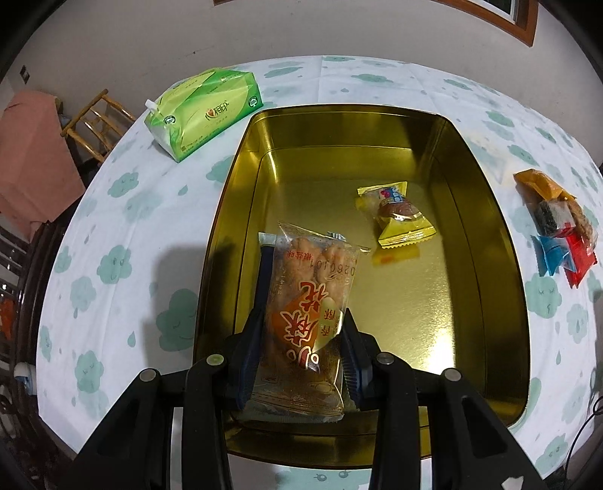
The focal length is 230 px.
Is the gap between the camera and the spot at (459,355) smaller than 30 centimetres? Answer yes or no. yes
From where this photo was taken, how far away is the spot at (202,353)? Roughly is fine. Use a full sentence. The camera is separated from the spot at (202,353) by 10 centimetres.
Does the camera see the spot at (310,346) at a greater distance than the spot at (243,205)? Answer yes or no. no
Between the spot at (140,331) and the spot at (282,432), which is further from where the shot was taken? Use a full sentence. Comparing the spot at (140,331) and the spot at (282,432), the more distant object is the spot at (140,331).
Give the depth of the spot at (414,259) relative to the camera. Roughly is fine. Use a full sentence. From where the picture was taken, the spot at (414,259) is about 15 centimetres away.
